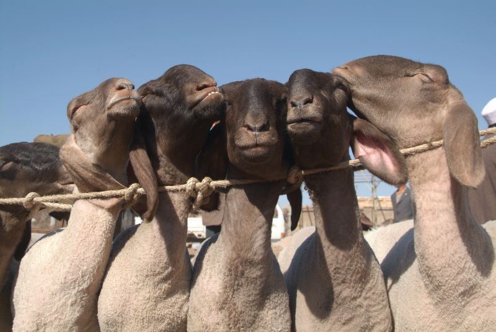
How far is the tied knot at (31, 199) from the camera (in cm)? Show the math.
Endpoints: (23, 205), (39, 205)
Real span ≈ 3.8 cm
Span in the image = 39 − 23 = 16 px
Focal length ≈ 540 px
Distance from the camera = focal length × real span / span in the image = 540 × 3.8 / 16 = 128.2 cm
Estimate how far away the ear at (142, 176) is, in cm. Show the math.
Endpoints: (138, 118), (148, 222)
Real span ≈ 23.7 cm
Span in the image = √((148 − 138)² + (222 − 118)²) = 104 px
Distance from the camera = focal length × real span / span in the image = 540 × 23.7 / 104 = 123.1 cm
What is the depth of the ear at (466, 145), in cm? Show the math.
Endpoints: (455, 102), (469, 188)
Real span ≈ 18.6 cm
Span in the image = √((469 − 455)² + (188 − 102)²) = 87 px
Distance from the camera = focal length × real span / span in the image = 540 × 18.6 / 87 = 115.4 cm
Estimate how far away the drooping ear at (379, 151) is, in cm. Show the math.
Endpoints: (351, 124), (407, 180)
Real span ≈ 17.6 cm
Span in the image = √((407 − 351)² + (180 − 124)²) = 79 px
Distance from the camera = focal length × real span / span in the image = 540 × 17.6 / 79 = 120.3 cm
